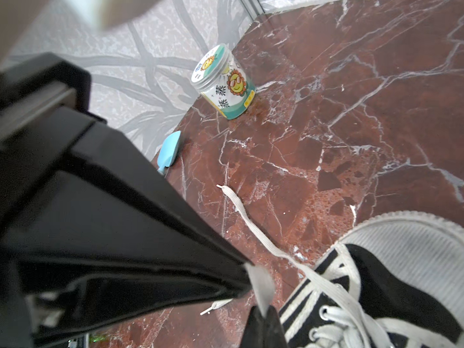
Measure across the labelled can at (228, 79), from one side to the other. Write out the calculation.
Real span ≈ 7.9 cm
Opposite edges: (206, 98), (242, 68)
Span in pixels = √((242 - 206)² + (98 - 68)²) = 47 px
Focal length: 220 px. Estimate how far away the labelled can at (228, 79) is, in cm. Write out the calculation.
Distance from the camera = focal length · real span / span in pixels = 220 · 7.9 / 47 = 37.0 cm
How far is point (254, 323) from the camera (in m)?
0.080
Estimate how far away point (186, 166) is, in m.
0.447
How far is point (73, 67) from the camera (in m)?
0.084
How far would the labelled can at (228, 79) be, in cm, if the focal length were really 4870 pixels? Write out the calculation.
Distance from the camera = focal length · real span / span in pixels = 4870 · 7.9 / 47 = 818.6 cm
